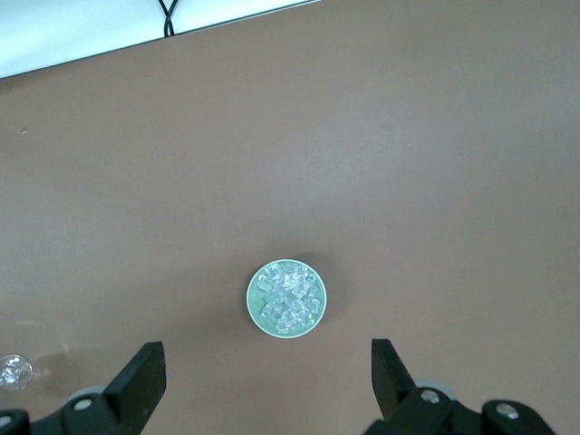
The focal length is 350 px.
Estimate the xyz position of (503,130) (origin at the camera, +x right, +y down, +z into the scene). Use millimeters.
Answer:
(376, -157, 618)

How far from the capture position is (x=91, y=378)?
65.2 cm

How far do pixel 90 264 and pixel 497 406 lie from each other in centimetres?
69.4

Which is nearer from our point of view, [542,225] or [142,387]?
[142,387]

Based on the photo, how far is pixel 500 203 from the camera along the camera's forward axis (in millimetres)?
624

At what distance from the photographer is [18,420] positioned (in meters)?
0.10

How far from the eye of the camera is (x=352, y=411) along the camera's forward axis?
646mm

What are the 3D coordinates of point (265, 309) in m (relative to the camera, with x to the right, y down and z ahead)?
(-0.046, 0.155, 0.601)

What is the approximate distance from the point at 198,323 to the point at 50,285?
11.18 inches

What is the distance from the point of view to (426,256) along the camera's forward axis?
631 mm

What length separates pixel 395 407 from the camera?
0.12m

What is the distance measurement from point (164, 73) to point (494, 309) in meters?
0.73

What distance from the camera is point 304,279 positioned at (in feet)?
1.95

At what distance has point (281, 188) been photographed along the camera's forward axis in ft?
2.07

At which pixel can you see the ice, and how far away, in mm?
[290,295], 597 mm

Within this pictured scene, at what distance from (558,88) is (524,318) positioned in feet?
1.36

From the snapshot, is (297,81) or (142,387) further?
(297,81)

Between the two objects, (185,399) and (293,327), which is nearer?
(293,327)
